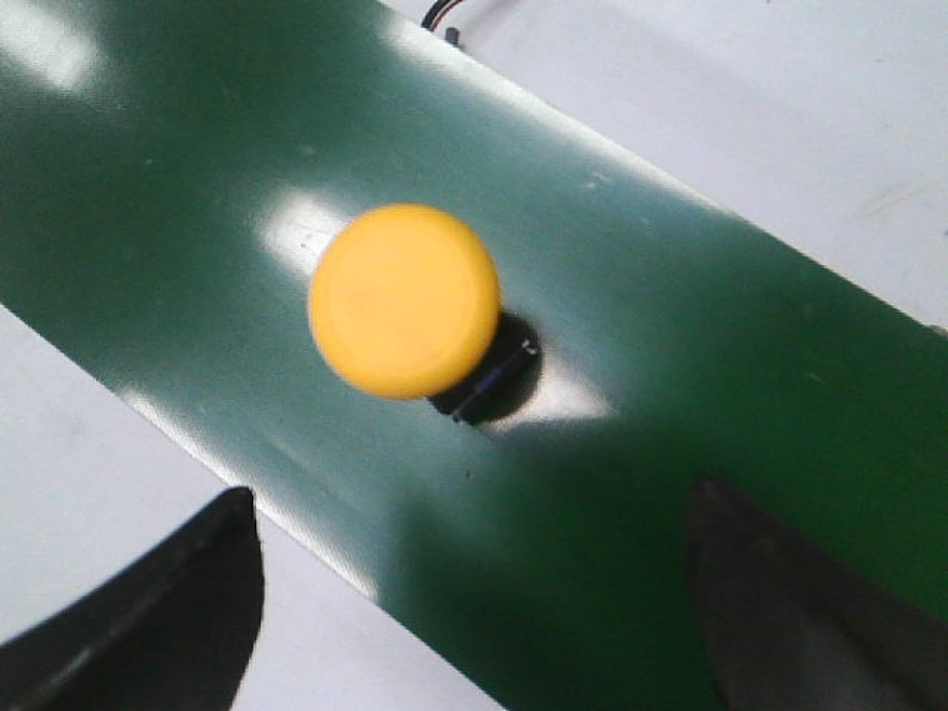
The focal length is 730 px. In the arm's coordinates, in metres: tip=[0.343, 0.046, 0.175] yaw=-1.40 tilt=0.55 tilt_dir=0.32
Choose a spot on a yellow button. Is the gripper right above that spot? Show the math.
Yellow button: pixel (403, 292)
Spot straight below the gripper: (516, 511)
Gap right in the picture ≈ -0.016 m
Gap up in the picture ≈ 0.044 m
Picture right, in the arm's axes = (cos(yaw), sin(yaw)) = (cos(-1.40), sin(-1.40)) = (0.170, -0.985)
Picture up, in the arm's axes = (-sin(yaw), cos(yaw)) = (0.985, 0.170)
Move = gap right * picture right + gap up * picture up = -0.016 * (0.170, -0.985) + 0.044 * (0.985, 0.170) = (0.041, 0.023) m
New position = tip + move = (0.343, 0.046) + (0.041, 0.023) = (0.384, 0.069) m
Distance to move = sqrt(0.041^2 + 0.023^2) = 0.047 m
Lined up (within 0.02 m)? 0.047 >= 0.02, so no
